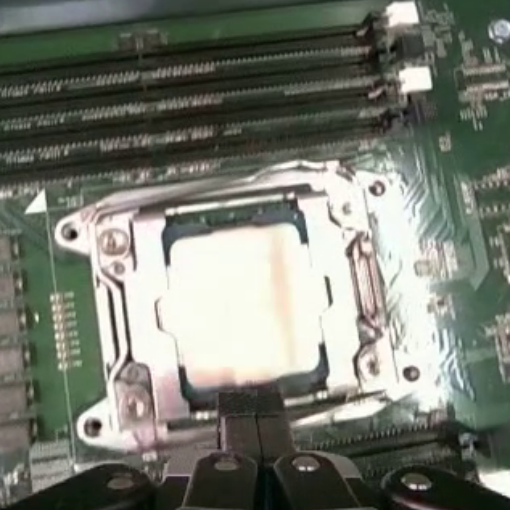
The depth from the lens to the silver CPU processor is 18 cm.
